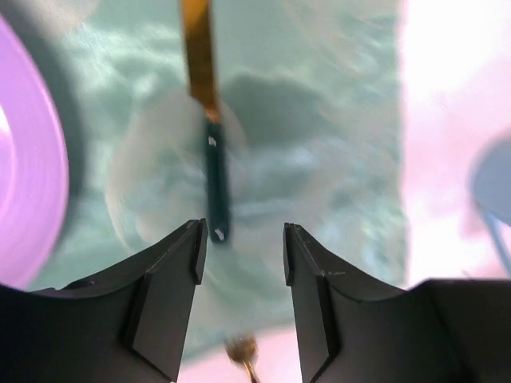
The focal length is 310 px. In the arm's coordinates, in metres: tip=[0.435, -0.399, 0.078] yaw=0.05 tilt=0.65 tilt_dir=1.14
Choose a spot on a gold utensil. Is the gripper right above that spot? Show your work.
Gold utensil: pixel (242, 349)
Going straight down, the gripper lands at: (219, 197)
Offset right in the picture ≈ 0.016 m
Offset up in the picture ≈ -0.133 m
Picture right, in the arm's axes = (cos(yaw), sin(yaw)) = (cos(0.05), sin(0.05)) = (0.999, 0.050)
Picture up, in the arm's axes = (-sin(yaw), cos(yaw)) = (-0.050, 0.999)
Move = offset right * picture right + offset up * picture up = 0.016 * (0.999, 0.050) + (-0.133) * (-0.050, 0.999) = (0.023, -0.132) m
Target = tip + move = (0.435, -0.399) + (0.023, -0.132) = (0.458, -0.531) m
Length of the move = sqrt(0.023^2 + (-0.132)^2) = 0.134 m
Lined up (within 0.02 m)? 0.134 >= 0.02, so no
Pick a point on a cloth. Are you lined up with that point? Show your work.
Cloth: pixel (307, 68)
Going straight down, the gripper lands at: (219, 197)
Offset right in the picture ≈ 0.055 m
Offset up in the picture ≈ 0.076 m
Picture right, in the arm's axes = (cos(yaw), sin(yaw)) = (cos(0.05), sin(0.05)) = (0.999, 0.050)
Picture up, in the arm's axes = (-sin(yaw), cos(yaw)) = (-0.050, 0.999)
Move = offset right * picture right + offset up * picture up = 0.055 * (0.999, 0.050) + 0.076 * (-0.050, 0.999) = (0.051, 0.079) m
Target = tip + move = (0.435, -0.399) + (0.051, 0.079) = (0.486, -0.320) m
Length of the move = sqrt(0.051^2 + 0.079^2) = 0.094 m
Lined up (within 0.02 m)? 0.094 >= 0.02, so no
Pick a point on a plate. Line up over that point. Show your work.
Plate: pixel (34, 177)
Going straight down, the gripper lands at: (219, 197)
Offset right in the picture ≈ -0.095 m
Offset up in the picture ≈ 0.021 m
Picture right, in the arm's axes = (cos(yaw), sin(yaw)) = (cos(0.05), sin(0.05)) = (0.999, 0.050)
Picture up, in the arm's axes = (-sin(yaw), cos(yaw)) = (-0.050, 0.999)
Move = offset right * picture right + offset up * picture up = -0.095 * (0.999, 0.050) + 0.021 * (-0.050, 0.999) = (-0.096, 0.016) m
Target = tip + move = (0.435, -0.399) + (-0.096, 0.016) = (0.339, -0.383) m
Length of the move = sqrt((-0.096)^2 + 0.016^2) = 0.097 m
Lined up before the move (within 0.02 m)? 0.097 >= 0.02, so no
